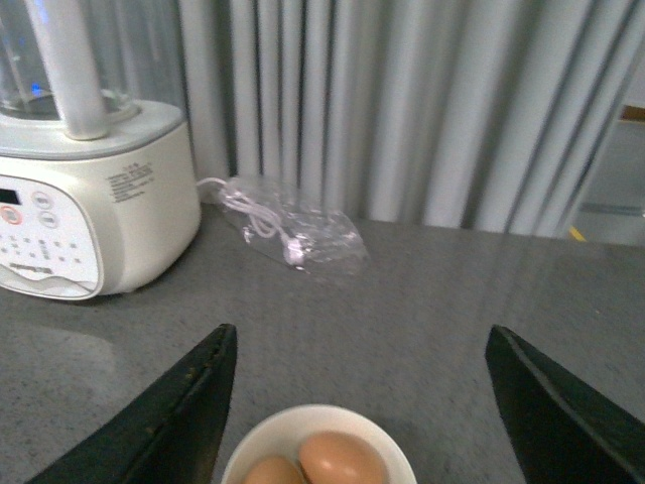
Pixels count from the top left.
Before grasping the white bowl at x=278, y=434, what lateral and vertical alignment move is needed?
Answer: 0.039 metres left / 0.179 metres down
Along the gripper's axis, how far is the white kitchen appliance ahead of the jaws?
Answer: 0.255 metres
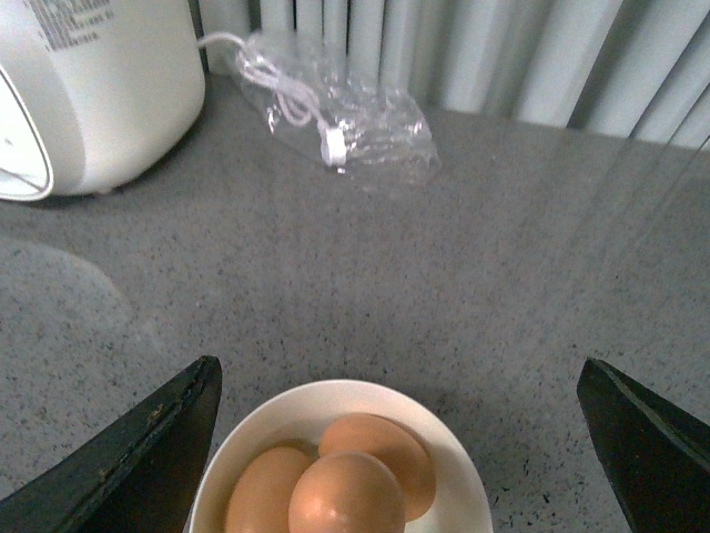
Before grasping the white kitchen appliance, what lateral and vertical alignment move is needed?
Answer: 0.175 metres left / 0.036 metres up
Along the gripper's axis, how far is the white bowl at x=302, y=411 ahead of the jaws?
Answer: 0.071 metres
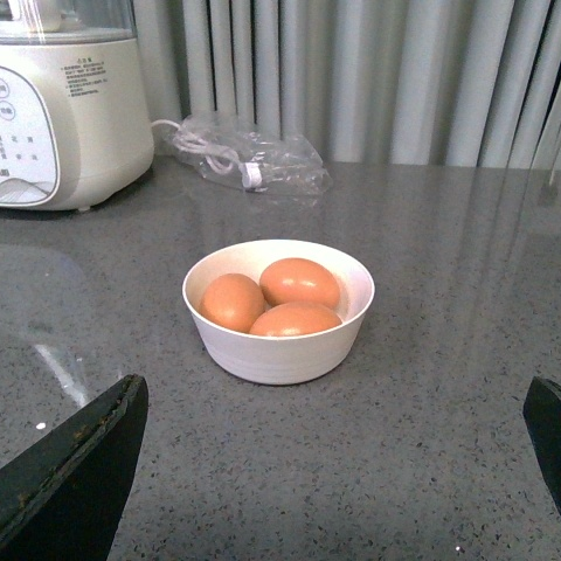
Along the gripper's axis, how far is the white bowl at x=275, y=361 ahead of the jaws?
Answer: 0.126 metres
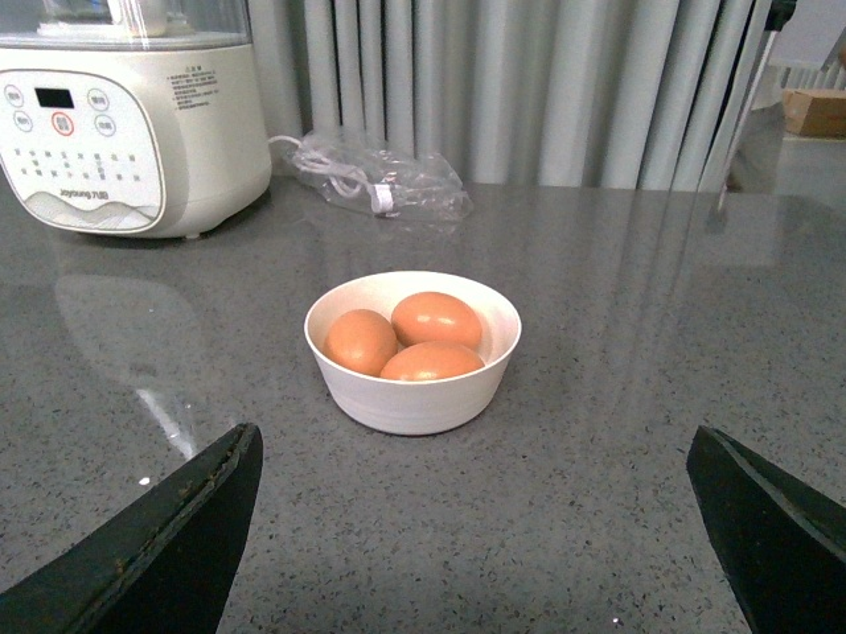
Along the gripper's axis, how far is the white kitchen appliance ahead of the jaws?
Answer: 0.365 metres
